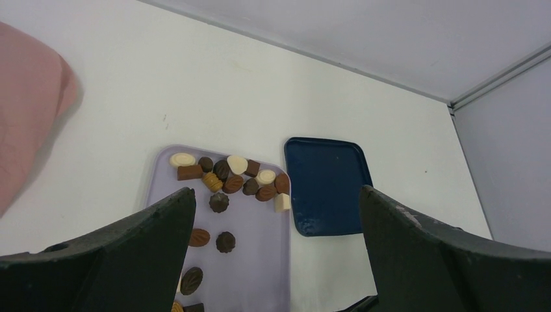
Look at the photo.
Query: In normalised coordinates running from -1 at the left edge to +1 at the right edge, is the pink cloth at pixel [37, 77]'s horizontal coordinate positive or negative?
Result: Negative
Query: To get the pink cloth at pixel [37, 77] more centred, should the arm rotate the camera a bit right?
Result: No
